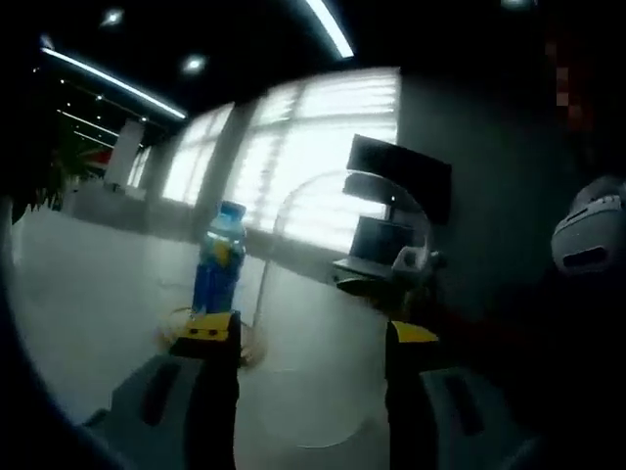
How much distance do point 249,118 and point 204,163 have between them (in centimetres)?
95.2

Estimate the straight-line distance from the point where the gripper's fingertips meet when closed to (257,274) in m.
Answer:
0.788

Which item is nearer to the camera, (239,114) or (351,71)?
(351,71)

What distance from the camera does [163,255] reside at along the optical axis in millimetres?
636

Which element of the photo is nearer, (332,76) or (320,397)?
(320,397)

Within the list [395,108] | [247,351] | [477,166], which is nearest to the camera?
[247,351]

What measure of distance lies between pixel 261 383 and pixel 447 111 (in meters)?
1.886

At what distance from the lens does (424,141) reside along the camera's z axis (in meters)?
1.289

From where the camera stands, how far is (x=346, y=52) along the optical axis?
4.422ft

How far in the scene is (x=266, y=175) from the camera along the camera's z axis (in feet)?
6.399

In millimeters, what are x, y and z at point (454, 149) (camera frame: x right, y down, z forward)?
(963, -556, 1161)

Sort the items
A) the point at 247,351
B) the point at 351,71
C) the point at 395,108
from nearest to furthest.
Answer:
the point at 247,351, the point at 395,108, the point at 351,71

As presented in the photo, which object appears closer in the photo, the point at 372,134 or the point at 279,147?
the point at 372,134

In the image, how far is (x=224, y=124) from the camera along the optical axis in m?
2.732

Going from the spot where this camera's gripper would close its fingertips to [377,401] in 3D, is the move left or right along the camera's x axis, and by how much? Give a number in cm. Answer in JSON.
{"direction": "right", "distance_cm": 8.4}

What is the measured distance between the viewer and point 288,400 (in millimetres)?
185

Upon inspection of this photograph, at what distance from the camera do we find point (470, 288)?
934mm

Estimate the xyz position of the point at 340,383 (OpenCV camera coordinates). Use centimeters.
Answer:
(3.4, 23.2, 24.5)

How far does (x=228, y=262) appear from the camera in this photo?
0.879ft

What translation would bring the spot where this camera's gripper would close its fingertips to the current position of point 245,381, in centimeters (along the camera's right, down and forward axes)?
(-9.1, 14.6, 7.6)

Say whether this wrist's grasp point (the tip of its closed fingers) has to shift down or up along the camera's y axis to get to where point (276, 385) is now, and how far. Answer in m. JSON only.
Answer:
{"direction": "down", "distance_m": 0.157}

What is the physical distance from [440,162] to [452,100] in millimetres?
807

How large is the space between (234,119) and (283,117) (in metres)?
1.080

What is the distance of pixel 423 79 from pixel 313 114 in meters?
1.165

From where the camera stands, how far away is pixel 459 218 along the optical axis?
106.5 centimetres

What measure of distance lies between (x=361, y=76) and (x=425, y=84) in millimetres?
705

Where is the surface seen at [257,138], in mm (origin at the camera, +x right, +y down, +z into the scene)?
(-705, -1043, 2195)
